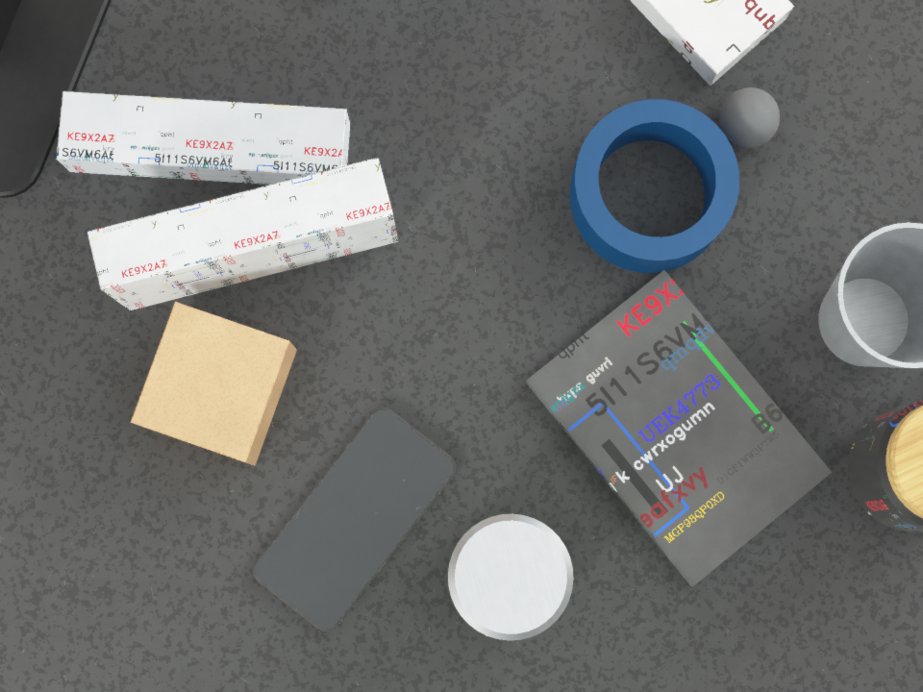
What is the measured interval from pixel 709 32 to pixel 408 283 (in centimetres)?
26.1

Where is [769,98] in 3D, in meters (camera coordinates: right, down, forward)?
(0.203, -0.163, 1.053)

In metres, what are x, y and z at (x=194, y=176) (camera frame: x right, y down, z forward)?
(-0.178, -0.113, 1.068)

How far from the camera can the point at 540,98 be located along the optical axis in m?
1.087

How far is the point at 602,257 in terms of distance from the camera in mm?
1071

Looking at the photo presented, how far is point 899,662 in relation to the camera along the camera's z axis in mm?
1041

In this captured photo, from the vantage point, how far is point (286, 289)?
3.511ft

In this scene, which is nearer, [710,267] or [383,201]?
[383,201]

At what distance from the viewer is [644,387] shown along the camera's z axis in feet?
3.445

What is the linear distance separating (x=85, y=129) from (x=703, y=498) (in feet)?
1.541

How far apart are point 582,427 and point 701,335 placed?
0.100m

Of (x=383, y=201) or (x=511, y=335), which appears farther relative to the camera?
(x=511, y=335)

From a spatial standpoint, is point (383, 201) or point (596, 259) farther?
point (596, 259)

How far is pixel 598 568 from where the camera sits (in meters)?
1.048

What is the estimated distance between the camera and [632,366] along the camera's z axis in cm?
105.2

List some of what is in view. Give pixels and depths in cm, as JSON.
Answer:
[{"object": "book", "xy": [678, 428], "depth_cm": 104.7}]

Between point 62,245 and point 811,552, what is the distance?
21.18 inches

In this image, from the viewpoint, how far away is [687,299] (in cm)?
105.7
